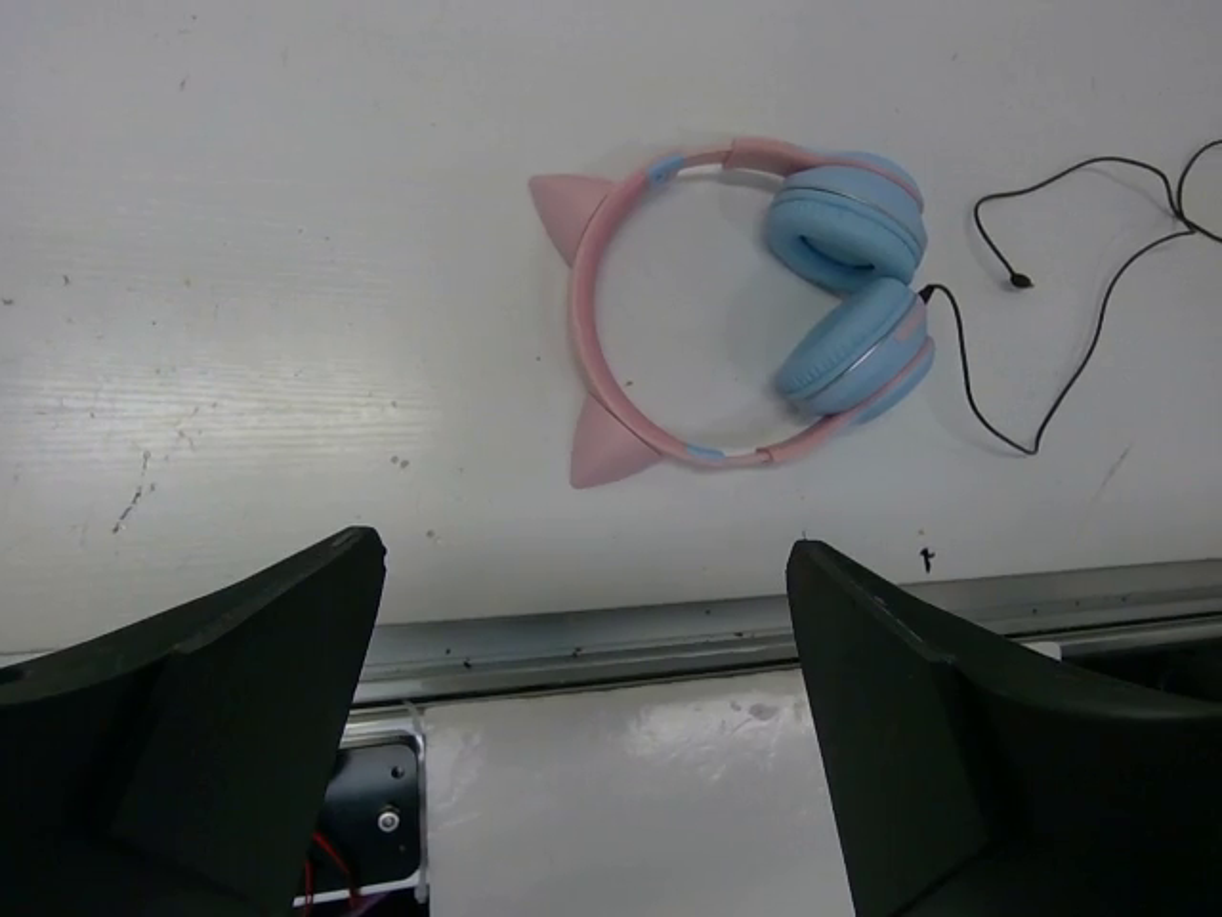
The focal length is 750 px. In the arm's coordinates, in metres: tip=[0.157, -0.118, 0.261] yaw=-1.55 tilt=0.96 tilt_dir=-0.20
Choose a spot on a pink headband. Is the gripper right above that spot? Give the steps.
Pink headband: at (617, 440)
Where the gripper would land: (458, 516)
Offset right in the picture ≈ 0.086 m
Offset up in the picture ≈ 0.042 m
Picture right, in the arm's axes = (cos(yaw), sin(yaw)) = (cos(-1.55), sin(-1.55)) = (0.021, -1.000)
Picture up, in the arm's axes = (-sin(yaw), cos(yaw)) = (1.000, 0.021)
Move = offset right × picture right + offset up × picture up = 0.086 × (0.021, -1.000) + 0.042 × (1.000, 0.021) = (0.044, -0.085) m
Target = tip + move = (0.157, -0.118) + (0.044, -0.085) = (0.201, -0.203) m
Distance to move = √(0.044² + (-0.085)²) = 0.096 m
Lined up (within 0.02 m)? 0.096 ≥ 0.02, so no
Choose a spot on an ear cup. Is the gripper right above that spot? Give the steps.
Ear cup: at (846, 228)
Where the gripper would land: (458, 516)
Offset right in the picture ≈ 0.187 m
Offset up in the picture ≈ 0.149 m
Picture right, in the arm's axes = (cos(yaw), sin(yaw)) = (cos(-1.55), sin(-1.55)) = (0.021, -1.000)
Picture up, in the arm's axes = (-sin(yaw), cos(yaw)) = (1.000, 0.021)
Move = offset right × picture right + offset up × picture up = 0.187 × (0.021, -1.000) + 0.149 × (1.000, 0.021) = (0.153, -0.184) m
Target = tip + move = (0.157, -0.118) + (0.153, -0.184) = (0.310, -0.302) m
Distance to move = √(0.153² + (-0.184)²) = 0.239 m
Lined up (within 0.02 m)? 0.239 ≥ 0.02, so no
